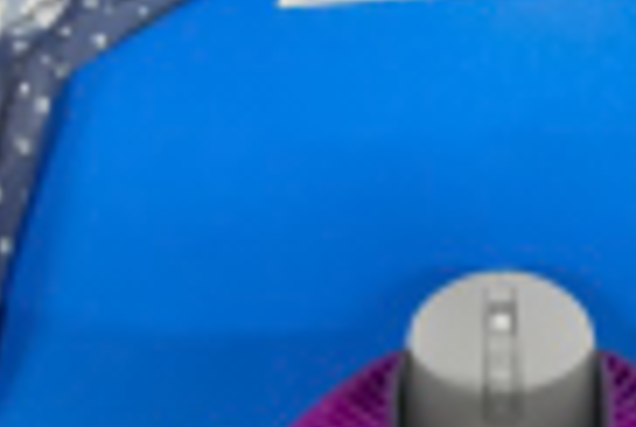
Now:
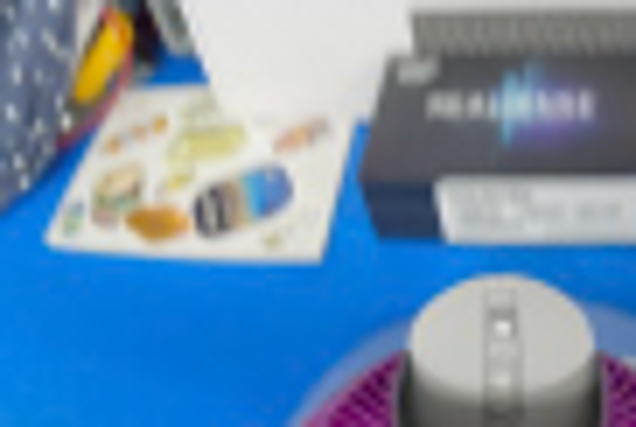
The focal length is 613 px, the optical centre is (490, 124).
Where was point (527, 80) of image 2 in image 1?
out of view
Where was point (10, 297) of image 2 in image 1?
[242, 59]
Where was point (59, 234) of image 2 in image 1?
out of view
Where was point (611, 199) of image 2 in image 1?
out of view
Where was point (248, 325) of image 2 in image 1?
[585, 32]
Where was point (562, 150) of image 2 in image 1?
out of view
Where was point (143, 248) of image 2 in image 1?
out of view
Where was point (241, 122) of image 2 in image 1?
out of view
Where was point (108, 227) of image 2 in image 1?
out of view
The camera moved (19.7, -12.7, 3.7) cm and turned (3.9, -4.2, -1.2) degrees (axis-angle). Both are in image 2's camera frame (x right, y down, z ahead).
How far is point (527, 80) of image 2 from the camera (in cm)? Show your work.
Same point in image 1: out of view, so can't triangulate
Depth by eye ~ 31.9 cm
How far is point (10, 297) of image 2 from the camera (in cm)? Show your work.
Same point in image 1: (242, 59)
Lens distortion: too large to triangulate
Depth by eye ~ 28.8 cm
